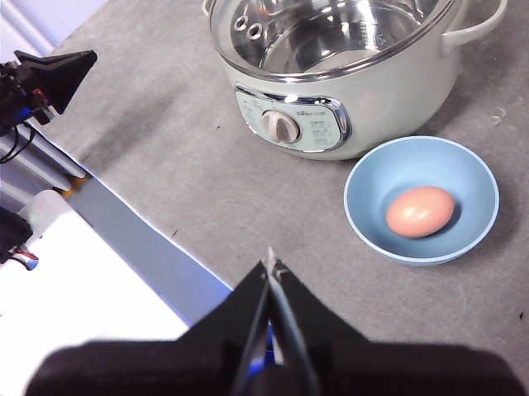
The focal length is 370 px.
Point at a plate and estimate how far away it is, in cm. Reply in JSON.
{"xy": [364, 194], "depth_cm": 35.5}
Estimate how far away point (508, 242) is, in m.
0.327
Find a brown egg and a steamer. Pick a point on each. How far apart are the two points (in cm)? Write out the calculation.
Brown egg: pixel (421, 211), depth ≈ 32.6 cm
Steamer: pixel (347, 91), depth ≈ 30.4 cm
Difference across the image ≈ 12.0 cm
Depth difference = 32.6 - 30.4 = 2.2 cm
Straight-line distance = sqrt(difference across the image^2 + depth difference^2) = sqrt(12.0^2 + 2.2^2) = 12.2 cm
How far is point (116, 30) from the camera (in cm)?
71.1
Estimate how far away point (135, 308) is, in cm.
41.8
